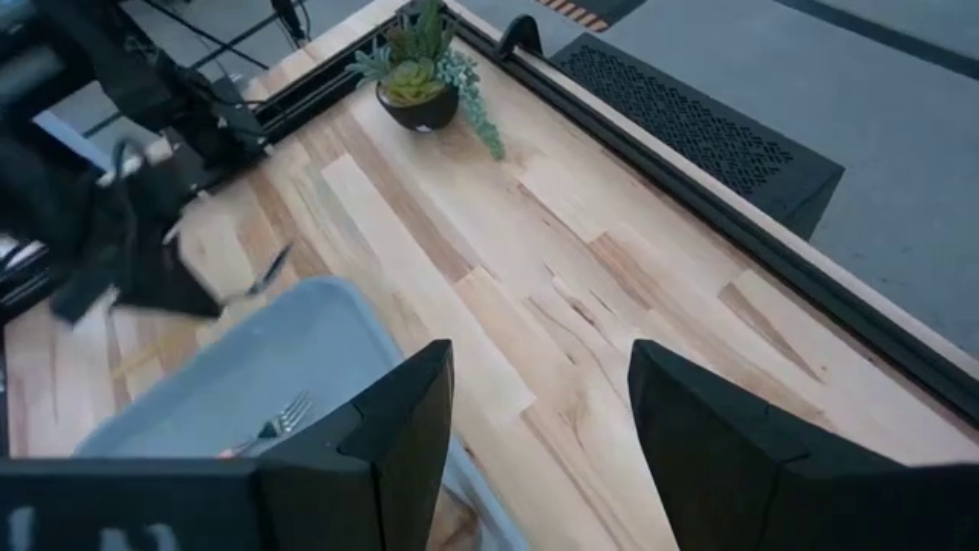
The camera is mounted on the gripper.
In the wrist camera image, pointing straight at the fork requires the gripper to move down.
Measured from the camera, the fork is 48 centimetres away.
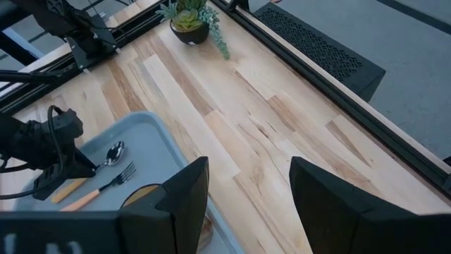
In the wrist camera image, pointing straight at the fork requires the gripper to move down.
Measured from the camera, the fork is 47 centimetres away.
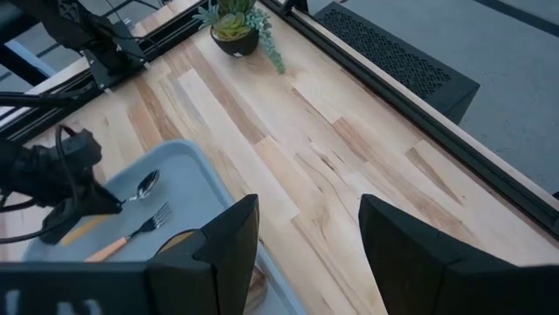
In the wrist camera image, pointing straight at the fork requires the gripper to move down.
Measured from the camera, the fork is 48 centimetres away.
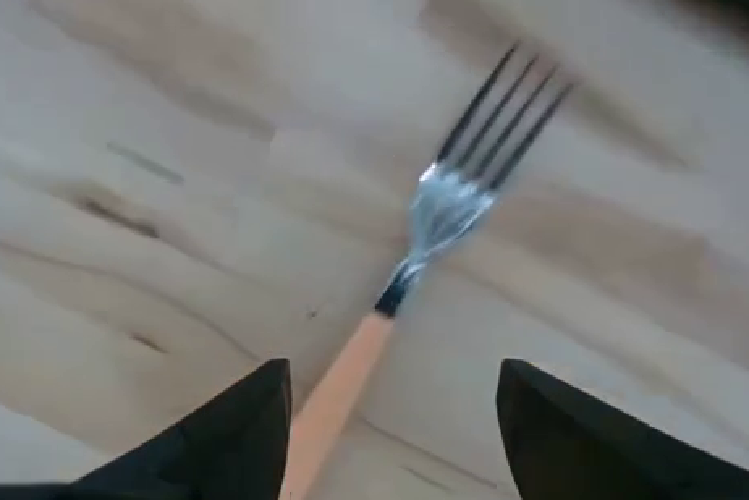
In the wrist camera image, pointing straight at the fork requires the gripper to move up.
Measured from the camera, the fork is 18 centimetres away.
